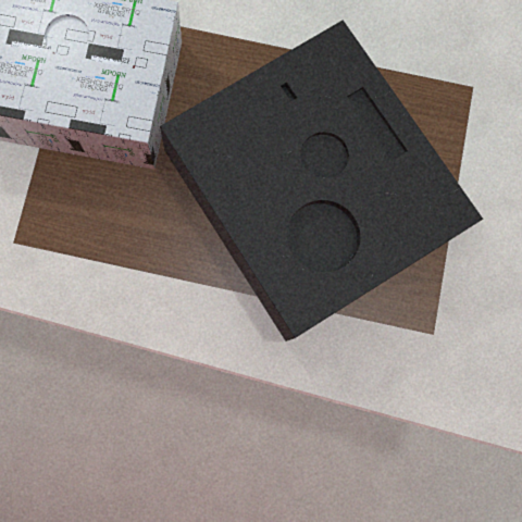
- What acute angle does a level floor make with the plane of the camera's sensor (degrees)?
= 11
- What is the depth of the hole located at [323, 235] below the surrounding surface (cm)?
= 1.0
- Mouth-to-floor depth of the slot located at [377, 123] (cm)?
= 0.5
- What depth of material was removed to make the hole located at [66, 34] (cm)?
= 0.4
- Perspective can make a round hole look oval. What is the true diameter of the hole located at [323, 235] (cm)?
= 5.1
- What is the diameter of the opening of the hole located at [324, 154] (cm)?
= 3.4
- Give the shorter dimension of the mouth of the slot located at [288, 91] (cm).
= 0.6
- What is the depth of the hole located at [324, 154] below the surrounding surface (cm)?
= 0.5
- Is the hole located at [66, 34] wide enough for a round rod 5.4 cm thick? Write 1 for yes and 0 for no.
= 0
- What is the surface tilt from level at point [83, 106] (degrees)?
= 0
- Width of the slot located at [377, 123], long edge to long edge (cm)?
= 1.4
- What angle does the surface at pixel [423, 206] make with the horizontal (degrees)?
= 0
